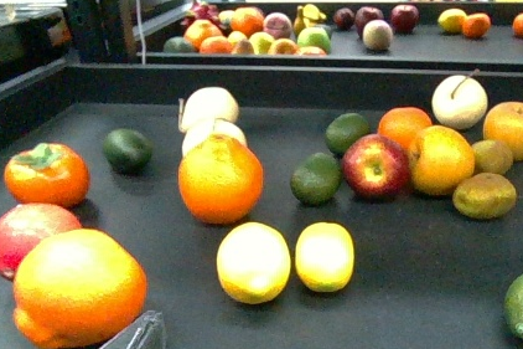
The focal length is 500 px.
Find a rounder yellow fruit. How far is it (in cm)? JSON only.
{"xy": [253, 262], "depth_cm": 44.7}
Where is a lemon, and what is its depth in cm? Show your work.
Pixel: (324, 257)
Edge pixels: (294, 257), (355, 257)
Size in pixels = 355 - 294 = 61 px
Physical size ~ 5.9 cm
Distance = focal length * physical size / size in pixels = 500 * 5.9 / 61 = 48.4 cm
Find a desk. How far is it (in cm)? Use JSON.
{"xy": [420, 339], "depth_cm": 43.4}
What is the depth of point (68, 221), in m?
0.486
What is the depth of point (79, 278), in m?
0.378
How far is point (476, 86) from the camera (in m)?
0.838
